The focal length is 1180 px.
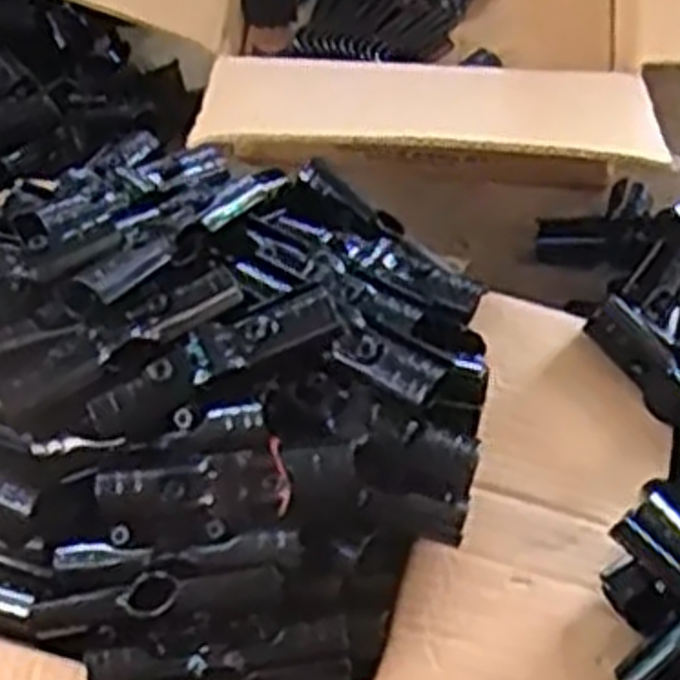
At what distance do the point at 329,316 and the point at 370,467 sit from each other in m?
0.079

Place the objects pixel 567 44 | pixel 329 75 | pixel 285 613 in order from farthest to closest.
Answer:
pixel 567 44, pixel 329 75, pixel 285 613

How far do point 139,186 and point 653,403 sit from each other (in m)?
0.327

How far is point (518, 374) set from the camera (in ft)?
2.288

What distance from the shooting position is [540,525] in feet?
2.143

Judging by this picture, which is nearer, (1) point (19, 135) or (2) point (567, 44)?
(1) point (19, 135)

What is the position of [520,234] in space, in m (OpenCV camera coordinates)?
(0.147, -0.086, 0.960)

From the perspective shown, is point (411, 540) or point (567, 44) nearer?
point (411, 540)

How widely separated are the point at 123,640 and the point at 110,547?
46mm

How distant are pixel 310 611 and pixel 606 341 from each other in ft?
0.803

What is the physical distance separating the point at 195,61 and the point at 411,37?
189mm

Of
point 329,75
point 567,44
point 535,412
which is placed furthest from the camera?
point 567,44

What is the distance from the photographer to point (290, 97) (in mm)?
807

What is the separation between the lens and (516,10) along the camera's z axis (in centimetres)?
102.4

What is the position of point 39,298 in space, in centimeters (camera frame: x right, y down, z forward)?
(-15.5, -2.2, 60.7)

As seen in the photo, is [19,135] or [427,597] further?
[19,135]

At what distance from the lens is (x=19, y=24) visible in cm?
94.6

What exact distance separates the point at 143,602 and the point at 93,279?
16.2 cm

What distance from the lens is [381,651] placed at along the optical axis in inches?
23.81

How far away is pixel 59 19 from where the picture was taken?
0.966 metres

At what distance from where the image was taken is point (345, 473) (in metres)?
0.577

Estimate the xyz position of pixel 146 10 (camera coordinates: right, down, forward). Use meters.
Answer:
(-0.138, -0.235, 0.836)

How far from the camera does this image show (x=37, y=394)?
578 millimetres
